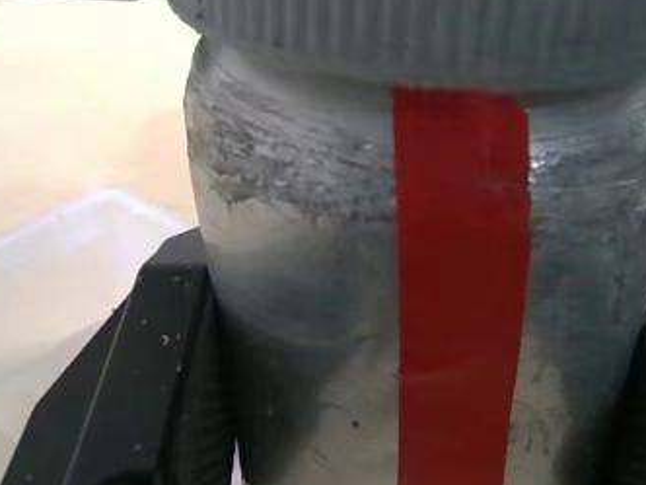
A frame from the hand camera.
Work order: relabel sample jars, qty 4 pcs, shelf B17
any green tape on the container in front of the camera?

No, no green tape.

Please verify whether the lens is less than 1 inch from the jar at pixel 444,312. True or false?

false

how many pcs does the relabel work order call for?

The work order calls for 4 pcs.

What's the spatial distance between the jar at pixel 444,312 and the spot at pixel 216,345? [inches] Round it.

1 inch

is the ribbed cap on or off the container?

The ribbed cap is on the container.

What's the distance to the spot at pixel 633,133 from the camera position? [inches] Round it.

2 inches

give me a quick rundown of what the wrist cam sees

A scuffed grey container with a ribbed top and a vertical red strip fills most of the view, with black gripper parts at its sides. Behind it on the left is a whitish translucent tray or bin on a pale, bright surface.

